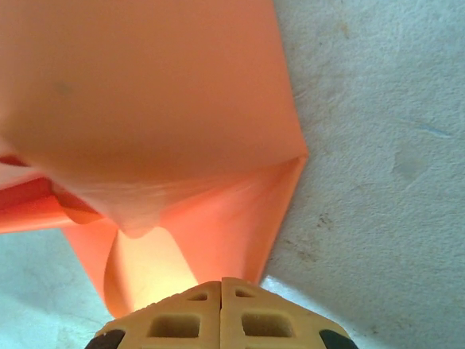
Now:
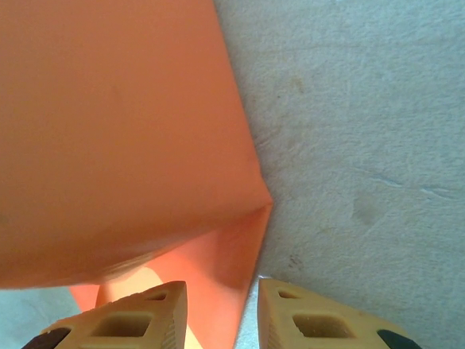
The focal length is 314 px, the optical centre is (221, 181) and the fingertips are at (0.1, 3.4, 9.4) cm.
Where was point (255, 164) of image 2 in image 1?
[293, 113]
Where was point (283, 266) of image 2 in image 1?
[311, 226]
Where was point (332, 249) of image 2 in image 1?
[367, 206]
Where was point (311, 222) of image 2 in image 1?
[345, 179]
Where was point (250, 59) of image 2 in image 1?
[292, 3]
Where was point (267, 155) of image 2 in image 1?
[303, 107]
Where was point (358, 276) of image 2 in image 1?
[393, 235]
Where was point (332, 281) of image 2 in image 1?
[364, 240]
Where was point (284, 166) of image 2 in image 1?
[321, 119]
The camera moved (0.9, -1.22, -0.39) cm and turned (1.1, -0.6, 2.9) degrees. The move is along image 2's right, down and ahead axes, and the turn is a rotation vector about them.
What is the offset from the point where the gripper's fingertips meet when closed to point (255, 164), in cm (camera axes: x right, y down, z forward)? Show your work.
Match in image 1: (293, 113)
Lens distortion: small
Without the rotation = (293, 113) rotated by (-1.1, 0.6, -2.9) degrees = (293, 116)
Disparity in y = 116 - 164 = -48 px
Pixels from centre = 116 - 181 = -65 px
Depth = (focal length × move down - pixels from centre × move ahead) / disparity = (314 × (-1.22) - (-65) × (-0.39)) / (-48) = (-383.08 - 25.35) / (-48) = -408.43 / (-48) = 8.5 cm
Right of the camera = (x - centre x) × depth / focal length = (255 - 221) × 8.5 / 314 = 0.9 cm
Down from the camera = (y - centre y) × depth / focal length = (164 - 181) × 8.5 / 314 = -0.5 cm
From the fingertips = (right, down, depth) - fingertips = (0.9, -0.5, 8.5) - (0.1, 3.4, 9.4) = (0.8, -3.9, -0.9) cm
Would the fingertips close on that exact spot? no
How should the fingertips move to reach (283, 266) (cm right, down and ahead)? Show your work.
Match in image 1: (311, 226)
Lens distortion: small
Without the rotation = (311, 226) rotated by (-1.1, 0.6, -2.9) degrees = (317, 228)
Disparity in y = 228 - 266 = -38 px
Pixels from centre = 228 - 181 = 47 px
Depth = (focal length × move down - pixels from centre × move ahead) / disparity = (314 × (-1.22) - 47 × (-0.39)) / (-38) = (-383.08 - (-18.33)) / (-38) = -364.75 / (-38) = 9.6 cm
Right of the camera = (x - centre x) × depth / focal length = (283 - 221) × 9.6 / 314 = 1.9 cm
Down from the camera = (y - centre y) × depth / focal length = (266 - 181) × 9.6 / 314 = 2.6 cm
From the fingertips = (right, down, depth) - fingertips = (1.9, 2.6, 9.6) - (0.1, 3.4, 9.4) = (1.8, -0.8, 0.2) cm
Would the fingertips close on that exact spot? maybe
